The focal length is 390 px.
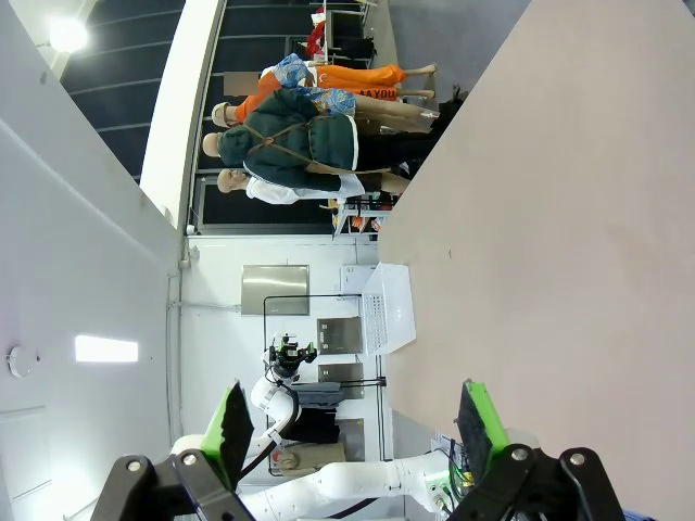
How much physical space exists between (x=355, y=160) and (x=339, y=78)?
1038mm

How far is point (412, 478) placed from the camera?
97.4 cm

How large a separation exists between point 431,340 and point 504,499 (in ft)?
2.56

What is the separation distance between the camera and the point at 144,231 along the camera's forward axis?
3.15 metres

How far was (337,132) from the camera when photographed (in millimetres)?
2070

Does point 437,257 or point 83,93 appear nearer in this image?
point 437,257

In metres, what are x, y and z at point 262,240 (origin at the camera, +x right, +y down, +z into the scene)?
(-1.005, -0.402, 4.422)

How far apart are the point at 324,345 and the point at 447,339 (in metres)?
3.56

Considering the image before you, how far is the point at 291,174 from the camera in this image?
213.9 cm

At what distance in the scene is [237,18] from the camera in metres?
4.89

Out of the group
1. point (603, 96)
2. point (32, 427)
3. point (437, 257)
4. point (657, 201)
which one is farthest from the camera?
point (32, 427)

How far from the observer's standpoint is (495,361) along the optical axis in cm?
55.8

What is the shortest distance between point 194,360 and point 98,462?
1.98m

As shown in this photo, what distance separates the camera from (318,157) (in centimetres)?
210.2

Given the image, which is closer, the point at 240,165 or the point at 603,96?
the point at 603,96

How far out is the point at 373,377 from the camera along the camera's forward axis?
4.20 meters

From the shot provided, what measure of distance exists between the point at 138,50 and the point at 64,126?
331.4 centimetres

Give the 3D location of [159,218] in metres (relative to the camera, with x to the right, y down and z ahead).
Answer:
(-1.863, -0.555, 3.505)

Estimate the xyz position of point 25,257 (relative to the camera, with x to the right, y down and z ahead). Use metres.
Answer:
(-1.619, -0.089, 1.482)

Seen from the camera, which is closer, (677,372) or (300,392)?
(677,372)

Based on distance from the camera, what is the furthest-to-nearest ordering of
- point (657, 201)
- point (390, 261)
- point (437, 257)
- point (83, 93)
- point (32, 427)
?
point (83, 93), point (32, 427), point (390, 261), point (437, 257), point (657, 201)

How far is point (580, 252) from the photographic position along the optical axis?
37.0cm

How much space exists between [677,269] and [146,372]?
3.63 metres
